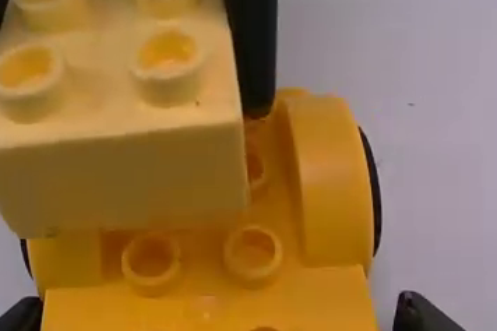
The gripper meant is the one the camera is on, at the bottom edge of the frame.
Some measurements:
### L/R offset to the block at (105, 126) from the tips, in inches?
0.5 to the left

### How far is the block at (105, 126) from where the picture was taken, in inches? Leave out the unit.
2.6

